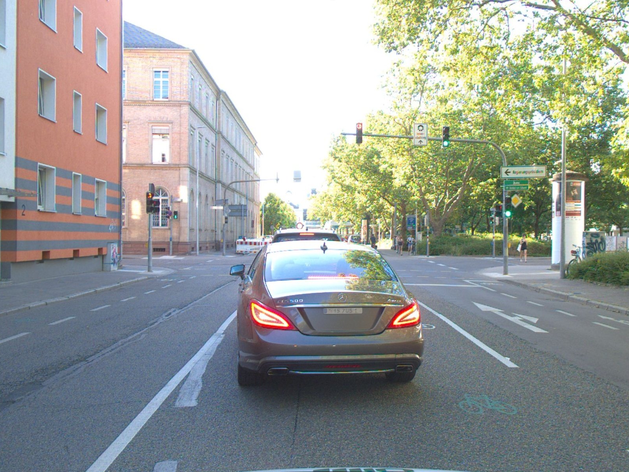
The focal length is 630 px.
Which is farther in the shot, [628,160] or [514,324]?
[628,160]

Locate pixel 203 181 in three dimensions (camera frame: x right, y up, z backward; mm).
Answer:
(-8758, 4078, -50047)

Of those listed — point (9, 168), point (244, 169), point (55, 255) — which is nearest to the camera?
point (9, 168)

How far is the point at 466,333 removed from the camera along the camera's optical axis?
33.1 feet

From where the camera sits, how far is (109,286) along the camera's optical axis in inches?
741

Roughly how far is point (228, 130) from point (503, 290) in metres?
47.3

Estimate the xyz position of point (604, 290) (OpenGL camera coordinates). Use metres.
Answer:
(8.19, -1.45, -17.72)

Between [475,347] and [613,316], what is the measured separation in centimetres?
575

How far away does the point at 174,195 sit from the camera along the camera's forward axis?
44.4 meters

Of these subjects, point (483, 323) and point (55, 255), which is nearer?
point (483, 323)

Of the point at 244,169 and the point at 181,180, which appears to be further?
the point at 244,169

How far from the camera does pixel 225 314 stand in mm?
12272

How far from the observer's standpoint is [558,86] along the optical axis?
21.3 m

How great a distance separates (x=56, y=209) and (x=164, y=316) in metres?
10.2

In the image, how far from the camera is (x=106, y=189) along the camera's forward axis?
84.2 ft

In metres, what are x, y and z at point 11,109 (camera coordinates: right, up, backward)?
(-8.38, 3.32, -17.74)

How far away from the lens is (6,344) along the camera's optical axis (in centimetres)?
925

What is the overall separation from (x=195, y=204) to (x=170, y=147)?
4.62 metres

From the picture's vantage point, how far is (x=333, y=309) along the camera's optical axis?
5665mm

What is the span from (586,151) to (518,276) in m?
28.5

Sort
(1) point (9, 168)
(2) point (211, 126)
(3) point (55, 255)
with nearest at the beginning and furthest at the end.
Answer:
(1) point (9, 168) < (3) point (55, 255) < (2) point (211, 126)

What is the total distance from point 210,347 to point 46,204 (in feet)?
45.8

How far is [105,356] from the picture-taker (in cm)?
832
